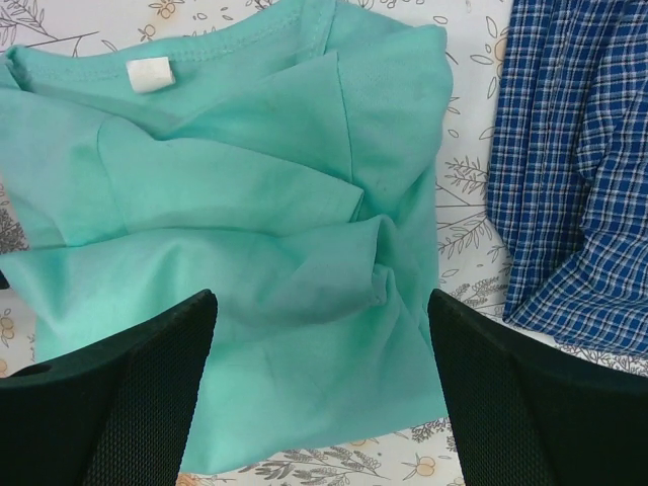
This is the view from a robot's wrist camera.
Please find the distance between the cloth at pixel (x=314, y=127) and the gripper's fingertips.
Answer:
3.6 inches.
